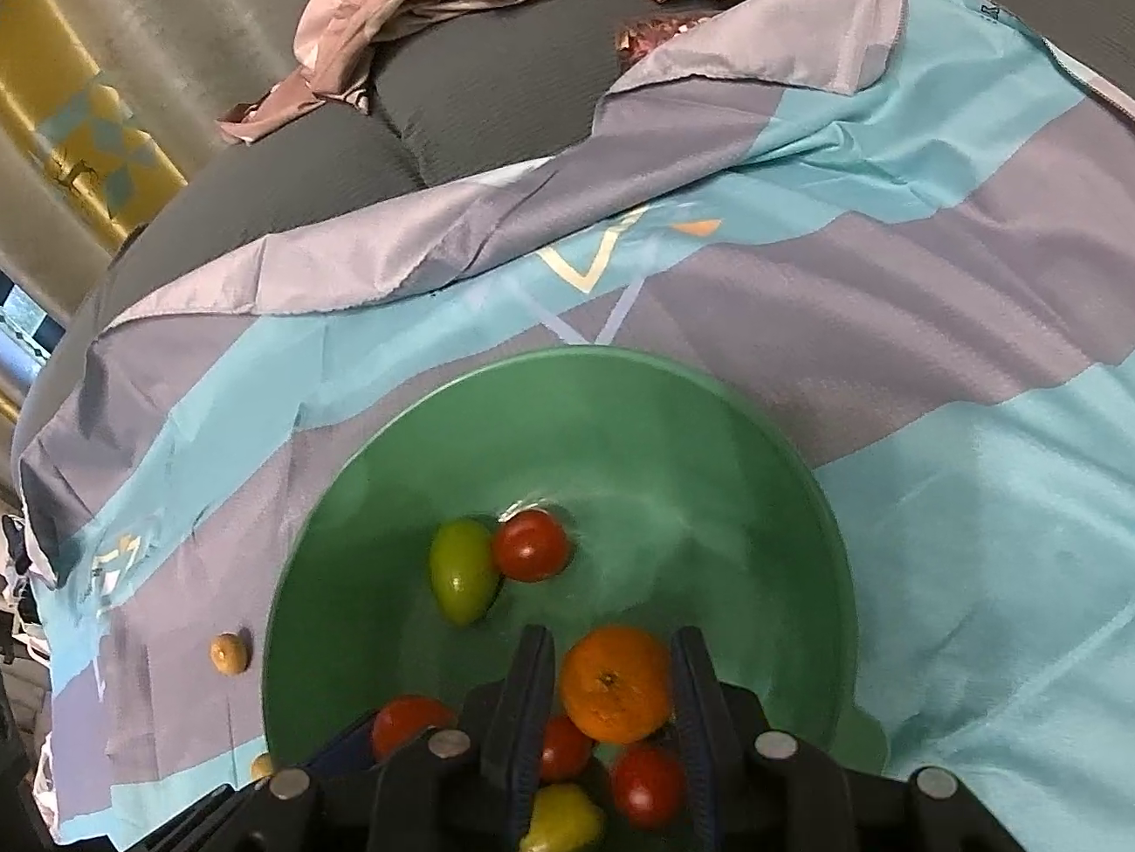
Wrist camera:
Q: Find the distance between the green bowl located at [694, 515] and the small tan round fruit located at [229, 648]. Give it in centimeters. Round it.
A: 29 cm.
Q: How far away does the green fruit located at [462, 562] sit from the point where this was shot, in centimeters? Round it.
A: 22 cm.
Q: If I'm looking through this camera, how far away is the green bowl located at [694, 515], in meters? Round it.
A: 0.21 m.
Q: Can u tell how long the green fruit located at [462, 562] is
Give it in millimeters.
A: 45 mm.
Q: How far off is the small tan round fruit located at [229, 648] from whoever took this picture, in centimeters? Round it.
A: 26 cm.
